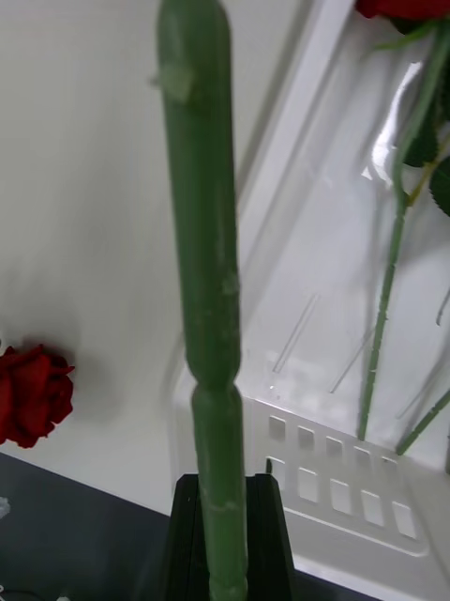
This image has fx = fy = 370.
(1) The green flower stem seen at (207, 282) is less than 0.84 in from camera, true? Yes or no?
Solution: No
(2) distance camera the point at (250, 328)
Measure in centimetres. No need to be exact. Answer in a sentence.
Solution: The point at (250, 328) lies at roughly 28 cm from the camera.
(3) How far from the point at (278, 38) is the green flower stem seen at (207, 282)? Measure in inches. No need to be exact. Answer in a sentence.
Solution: A straight line from the green flower stem seen at (207, 282) to the point at (278, 38) would be 9 in long.
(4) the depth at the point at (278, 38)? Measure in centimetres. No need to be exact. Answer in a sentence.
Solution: Seen from the camera, the point at (278, 38) lies at a depth of 21 cm.
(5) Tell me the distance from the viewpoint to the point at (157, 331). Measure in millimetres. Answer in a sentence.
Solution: Seen from the camera, the point at (157, 331) lies at a depth of 305 mm.
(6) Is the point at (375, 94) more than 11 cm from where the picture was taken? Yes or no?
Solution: Yes
